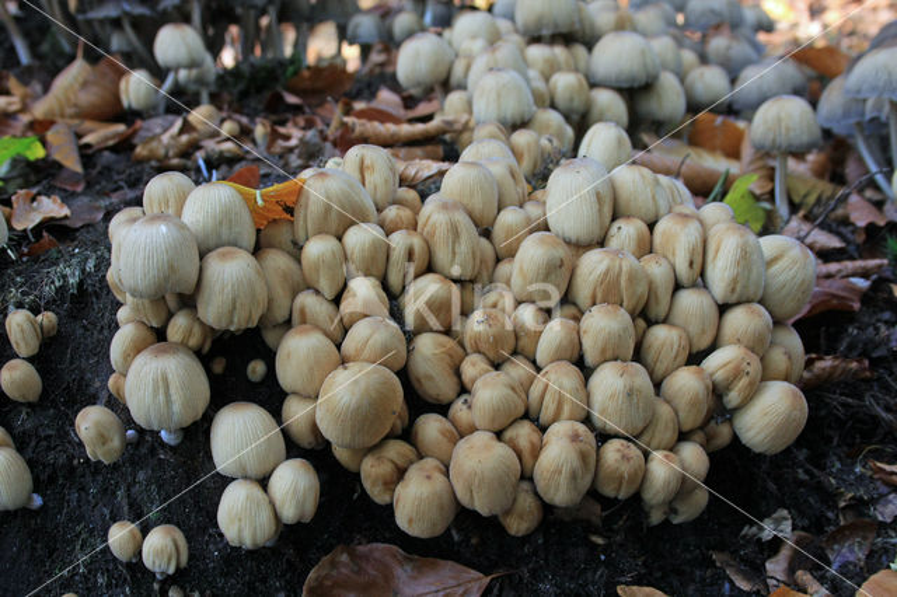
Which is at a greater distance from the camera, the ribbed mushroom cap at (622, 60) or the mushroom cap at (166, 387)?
ribbed mushroom cap

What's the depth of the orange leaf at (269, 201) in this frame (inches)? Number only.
12.8

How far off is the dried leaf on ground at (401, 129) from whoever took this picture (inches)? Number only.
17.0

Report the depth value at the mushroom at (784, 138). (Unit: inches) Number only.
17.3

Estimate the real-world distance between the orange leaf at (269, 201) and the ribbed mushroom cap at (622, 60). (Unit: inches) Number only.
7.7

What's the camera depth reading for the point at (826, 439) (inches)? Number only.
14.3

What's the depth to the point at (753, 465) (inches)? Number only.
13.6

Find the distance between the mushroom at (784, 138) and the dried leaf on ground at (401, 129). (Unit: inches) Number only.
6.3

